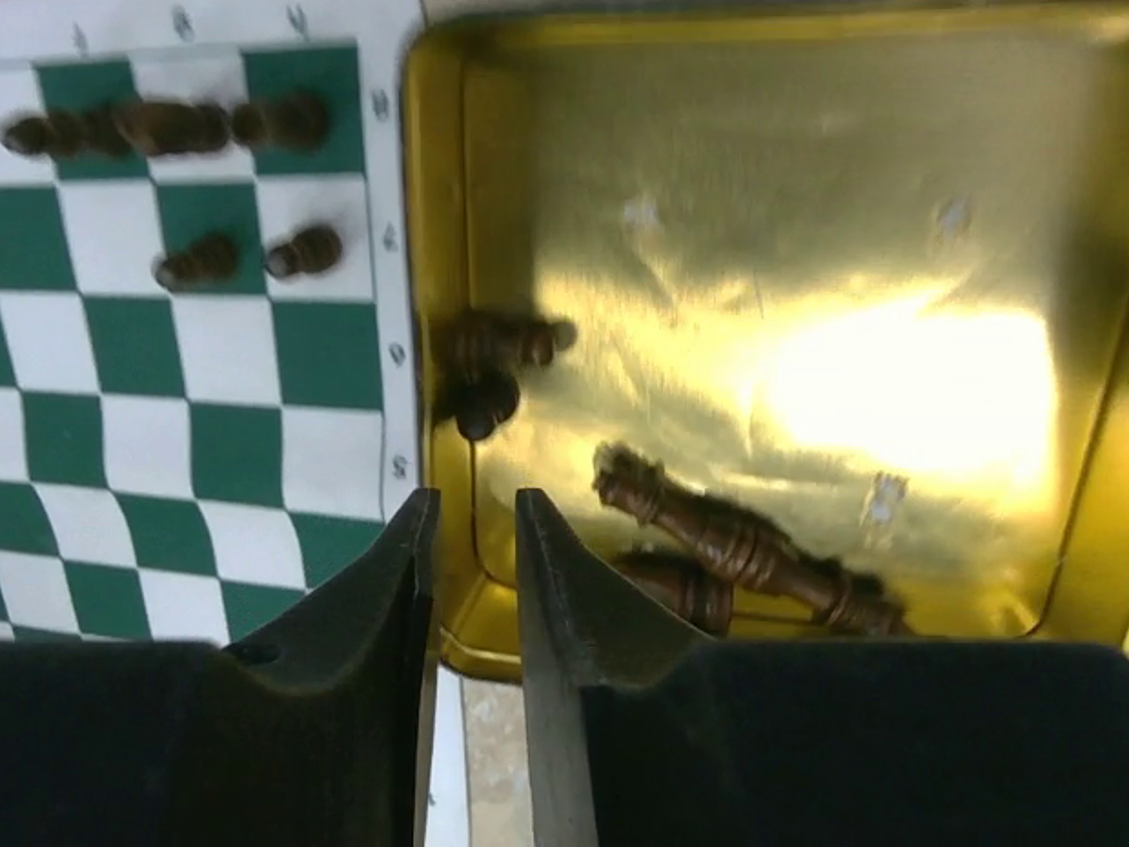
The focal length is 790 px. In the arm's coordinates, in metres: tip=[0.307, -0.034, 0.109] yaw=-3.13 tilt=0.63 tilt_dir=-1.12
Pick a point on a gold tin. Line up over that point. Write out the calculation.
Gold tin: at (871, 217)
Going straight down, the gripper lands at: (577, 372)
Offset right in the picture ≈ 0.076 m
Offset up in the picture ≈ 0.047 m
Picture right, in the arm's axes = (cos(yaw), sin(yaw)) = (cos(-3.13), sin(-3.13)) = (-1.000, -0.012)
Picture up, in the arm's axes = (-sin(yaw), cos(yaw)) = (0.012, -1.000)
Move = offset right × picture right + offset up × picture up = 0.076 × (-1.000, -0.012) + 0.047 × (0.012, -1.000) = (-0.075, -0.048) m
Target = tip + move = (0.307, -0.034) + (-0.075, -0.048) = (0.232, -0.082) m
Distance to move = √((-0.075)² + (-0.048)²) = 0.089 m
Lined up already (within 0.02 m)? 0.089 ≥ 0.02, so no
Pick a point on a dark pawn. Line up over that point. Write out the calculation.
Dark pawn: at (308, 255)
Going straight down, the gripper lands at: (577, 372)
Offset right in the picture ≈ -0.078 m
Offset up in the picture ≈ 0.034 m
Picture right, in the arm's axes = (cos(yaw), sin(yaw)) = (cos(-3.13), sin(-3.13)) = (-1.000, -0.012)
Picture up, in the arm's axes = (-sin(yaw), cos(yaw)) = (0.012, -1.000)
Move = offset right × picture right + offset up × picture up = -0.078 × (-1.000, -0.012) + 0.034 × (0.012, -1.000) = (0.078, -0.033) m
Target = tip + move = (0.307, -0.034) + (0.078, -0.033) = (0.385, -0.067) m
Distance to move = √(0.078² + (-0.033)²) = 0.085 m
Lined up already (within 0.02 m)? 0.085 ≥ 0.02, so no
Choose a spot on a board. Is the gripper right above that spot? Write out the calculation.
Board: at (66, 454)
Going straight down, the gripper lands at: (577, 372)
Offset right in the picture ≈ -0.194 m
Offset up in the picture ≈ -0.046 m
Picture right, in the arm's axes = (cos(yaw), sin(yaw)) = (cos(-3.13), sin(-3.13)) = (-1.000, -0.012)
Picture up, in the arm's axes = (-sin(yaw), cos(yaw)) = (0.012, -1.000)
Move = offset right × picture right + offset up × picture up = -0.194 × (-1.000, -0.012) + (-0.046) × (0.012, -1.000) = (0.193, 0.048) m
Target = tip + move = (0.307, -0.034) + (0.193, 0.048) = (0.500, 0.014) m
Distance to move = √(0.193² + 0.048²) = 0.199 m
Lined up (within 0.02 m)? 0.199 ≥ 0.02, so no
